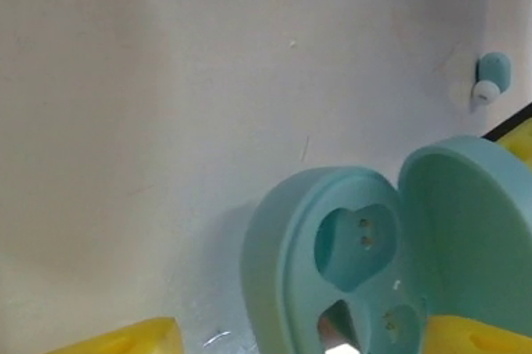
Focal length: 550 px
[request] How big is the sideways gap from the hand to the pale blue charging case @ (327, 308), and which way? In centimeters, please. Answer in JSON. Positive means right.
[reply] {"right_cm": 0.5}
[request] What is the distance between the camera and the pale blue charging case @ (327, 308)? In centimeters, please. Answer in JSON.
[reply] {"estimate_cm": 10.1}
